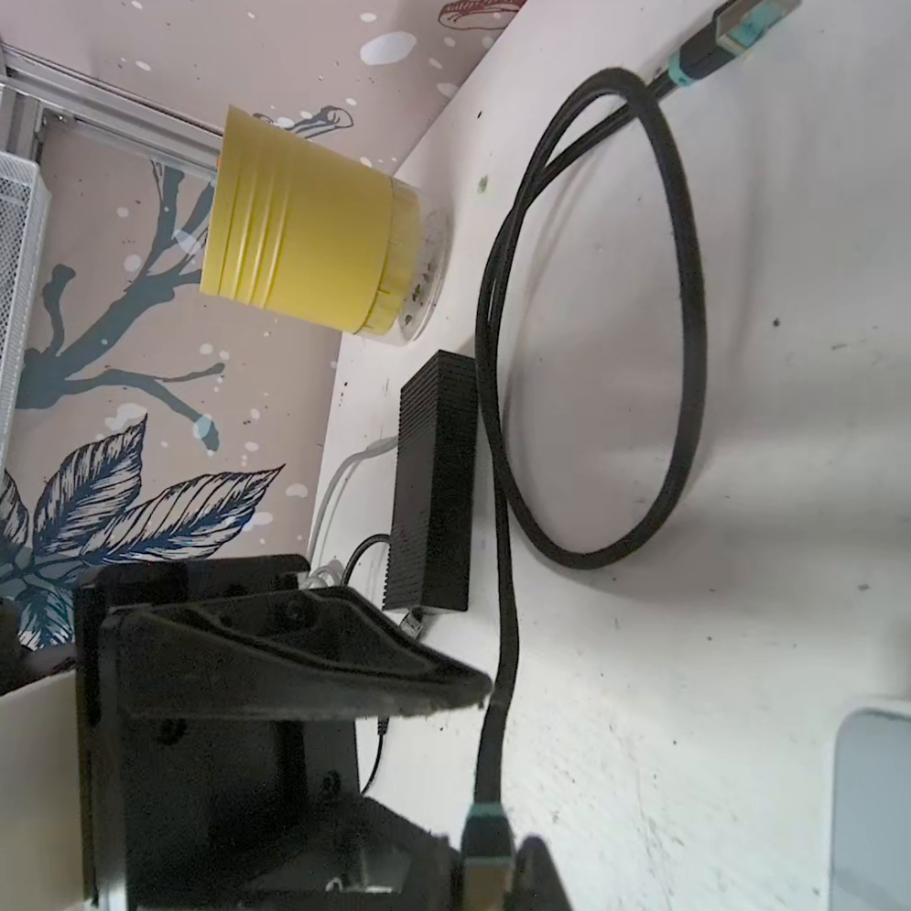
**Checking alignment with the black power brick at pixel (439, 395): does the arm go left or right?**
left

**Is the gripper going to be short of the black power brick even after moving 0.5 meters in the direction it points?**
no

